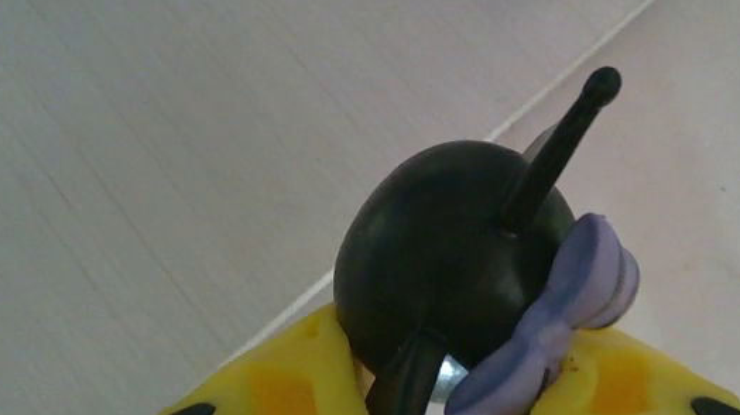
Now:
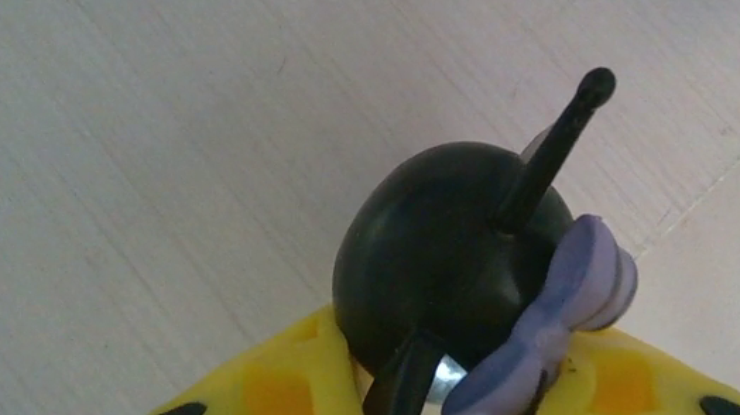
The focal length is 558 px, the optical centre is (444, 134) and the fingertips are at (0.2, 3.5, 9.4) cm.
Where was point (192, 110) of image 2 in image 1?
[123, 96]
